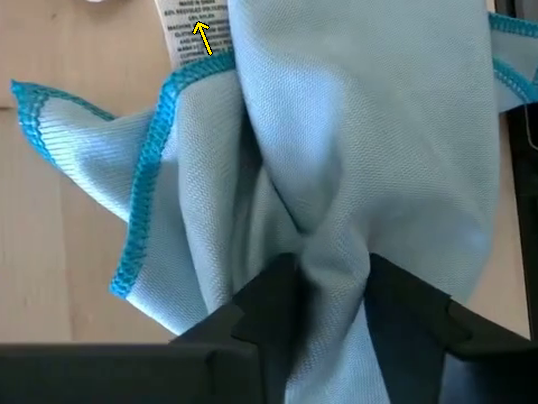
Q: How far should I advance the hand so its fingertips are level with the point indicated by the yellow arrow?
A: 2.2 cm
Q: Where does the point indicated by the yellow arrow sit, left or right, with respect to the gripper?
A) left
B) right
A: A)
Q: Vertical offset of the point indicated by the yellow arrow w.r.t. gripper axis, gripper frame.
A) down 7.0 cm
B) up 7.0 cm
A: B)
